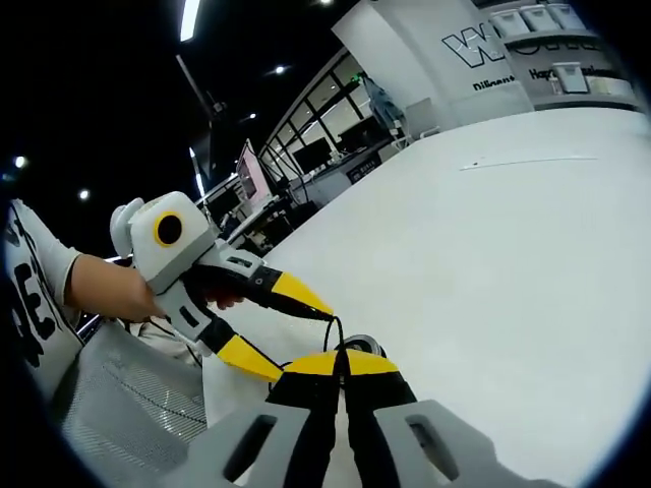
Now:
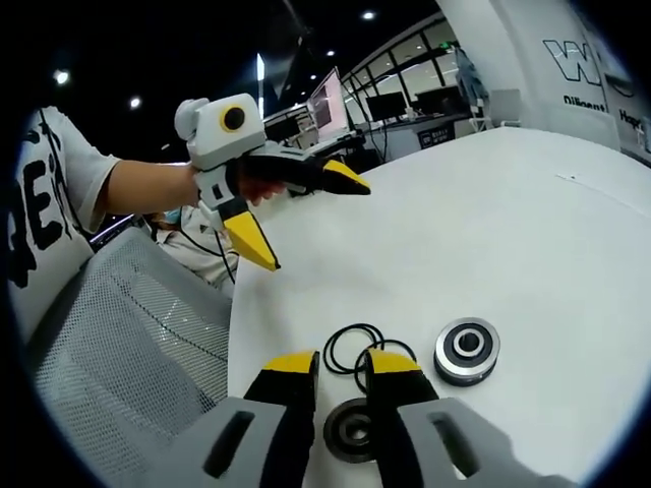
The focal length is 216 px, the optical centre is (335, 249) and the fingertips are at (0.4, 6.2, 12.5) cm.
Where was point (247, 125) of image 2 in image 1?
[186, 234]
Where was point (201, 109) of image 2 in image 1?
[133, 222]
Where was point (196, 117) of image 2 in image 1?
[130, 234]
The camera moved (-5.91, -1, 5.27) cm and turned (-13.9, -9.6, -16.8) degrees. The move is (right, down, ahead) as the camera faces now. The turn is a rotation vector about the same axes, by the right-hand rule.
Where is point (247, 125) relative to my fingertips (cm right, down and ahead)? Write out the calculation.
Same point in image 1: (186, 234)
Lens distortion: too large to triangulate
Depth ≈ 17.2 cm
Right of the camera ≈ -8.5 cm
Down from the camera ≈ -12.1 cm
From the fingertips = (right, down, depth) - fingertips = (-8.5, -12.1, 17.2) - (0.4, 6.2, 12.5) = (-8.9, -18.3, 4.7) cm
Between the fingers? no
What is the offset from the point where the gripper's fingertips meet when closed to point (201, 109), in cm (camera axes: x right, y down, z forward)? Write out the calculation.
Same point in image 1: (133, 222)
Lens distortion: too large to triangulate
Depth ≈ 13.9 cm
Right of the camera ≈ -12.3 cm
Down from the camera ≈ -13.0 cm
From the fingertips = (right, down, depth) - fingertips = (-12.3, -13.0, 13.9) - (0.4, 6.2, 12.5) = (-12.7, -19.2, 1.4) cm
Between the fingers? no
